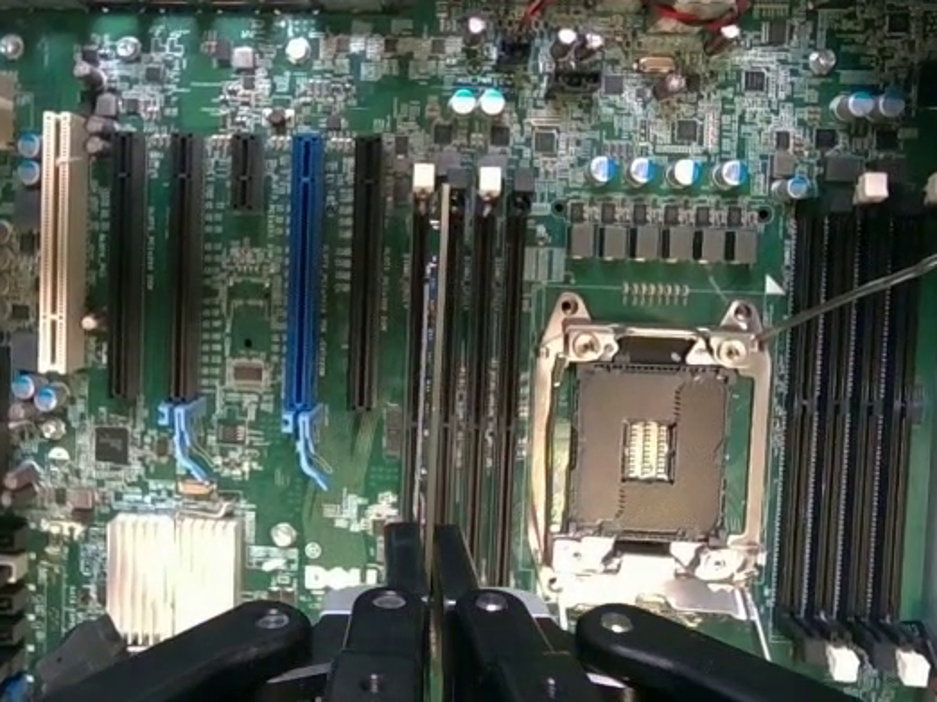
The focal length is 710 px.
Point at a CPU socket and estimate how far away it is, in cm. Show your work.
Pixel: (657, 453)
Edges: (531, 451), (766, 462)
Size in the image = √((766 − 531)² + (462 − 451)²) = 235 px
Real size ≈ 7.8 cm
Depth = focal length × real size / size in the image = 710 × 7.8 / 235 = 23.6 cm
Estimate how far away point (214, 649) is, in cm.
8.4
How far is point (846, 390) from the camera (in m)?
0.227
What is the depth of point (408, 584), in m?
0.110
